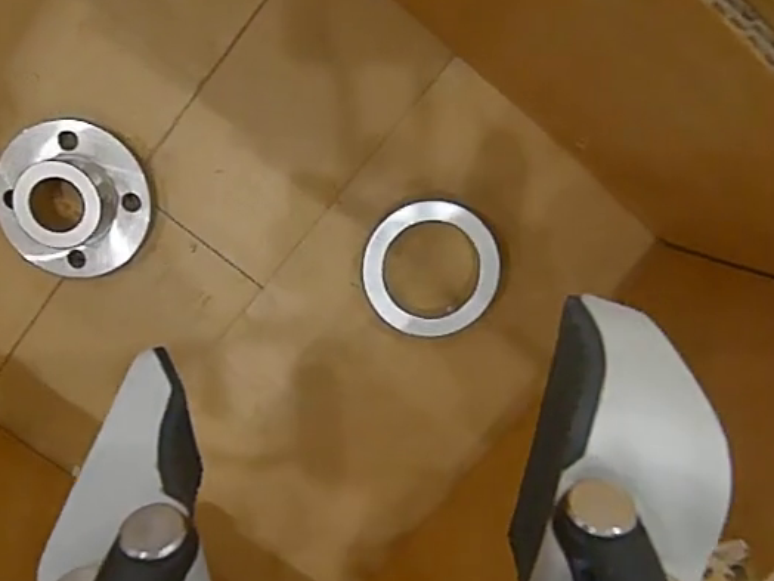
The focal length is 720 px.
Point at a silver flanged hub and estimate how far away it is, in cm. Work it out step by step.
Pixel: (73, 200)
Endpoints: (72, 119), (72, 277)
Apparent size = 277 - 119 = 158 px
Physical size ≈ 5.8 cm
Depth = focal length × physical size / apparent size = 720 × 5.8 / 158 = 26.4 cm
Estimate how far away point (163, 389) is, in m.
0.110
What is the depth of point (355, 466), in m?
0.293
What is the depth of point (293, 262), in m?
0.273
